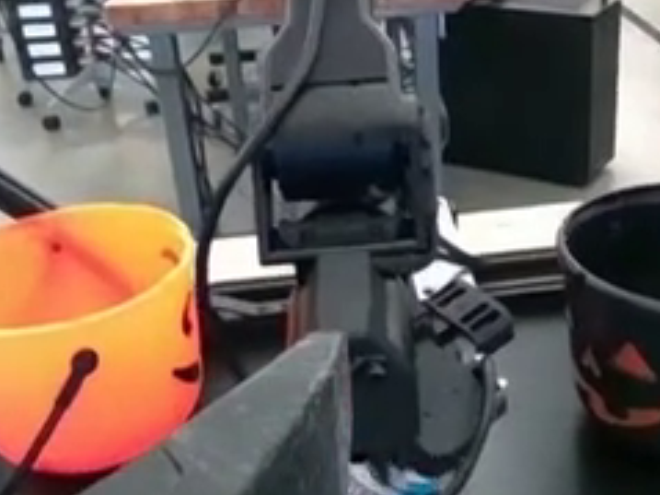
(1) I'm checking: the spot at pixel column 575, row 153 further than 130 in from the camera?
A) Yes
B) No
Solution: B
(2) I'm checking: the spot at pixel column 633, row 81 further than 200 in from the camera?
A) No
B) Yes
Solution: A
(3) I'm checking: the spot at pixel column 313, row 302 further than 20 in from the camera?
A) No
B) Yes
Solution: A
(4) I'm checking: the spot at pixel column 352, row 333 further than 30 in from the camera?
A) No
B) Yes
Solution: A
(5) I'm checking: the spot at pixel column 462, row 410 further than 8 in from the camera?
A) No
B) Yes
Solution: B
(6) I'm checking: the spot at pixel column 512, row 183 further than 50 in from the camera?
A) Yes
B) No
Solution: A
